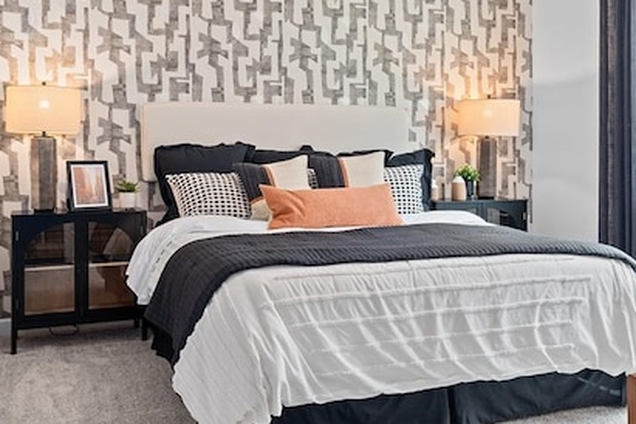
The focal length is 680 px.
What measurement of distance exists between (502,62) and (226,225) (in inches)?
119

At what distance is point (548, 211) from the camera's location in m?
5.44

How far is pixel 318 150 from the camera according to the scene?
189 inches

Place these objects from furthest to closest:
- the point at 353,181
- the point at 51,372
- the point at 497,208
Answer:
the point at 497,208, the point at 353,181, the point at 51,372

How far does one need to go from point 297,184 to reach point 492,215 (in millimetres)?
1798

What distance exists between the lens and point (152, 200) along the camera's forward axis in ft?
15.0

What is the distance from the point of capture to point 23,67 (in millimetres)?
4261

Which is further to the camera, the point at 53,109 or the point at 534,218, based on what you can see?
the point at 534,218

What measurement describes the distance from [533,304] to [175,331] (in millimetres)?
1426

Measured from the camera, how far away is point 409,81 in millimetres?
5215

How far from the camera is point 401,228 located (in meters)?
3.52

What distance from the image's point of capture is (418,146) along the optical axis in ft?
17.2

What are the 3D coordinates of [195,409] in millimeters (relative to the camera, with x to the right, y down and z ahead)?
(-428, 689, 2427)

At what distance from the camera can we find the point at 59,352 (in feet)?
12.8

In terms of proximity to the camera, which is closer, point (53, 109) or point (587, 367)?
point (587, 367)

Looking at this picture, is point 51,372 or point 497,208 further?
point 497,208

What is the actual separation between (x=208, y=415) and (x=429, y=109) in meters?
3.51

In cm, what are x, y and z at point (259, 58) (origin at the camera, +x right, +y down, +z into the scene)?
(-42, -109, 478)

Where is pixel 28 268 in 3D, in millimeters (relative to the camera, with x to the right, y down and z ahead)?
(-1664, 323, 3934)

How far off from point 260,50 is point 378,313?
277 centimetres

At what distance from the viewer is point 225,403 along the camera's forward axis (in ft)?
7.64

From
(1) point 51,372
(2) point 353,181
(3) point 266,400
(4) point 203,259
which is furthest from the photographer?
(2) point 353,181

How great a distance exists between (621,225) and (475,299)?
2302 millimetres
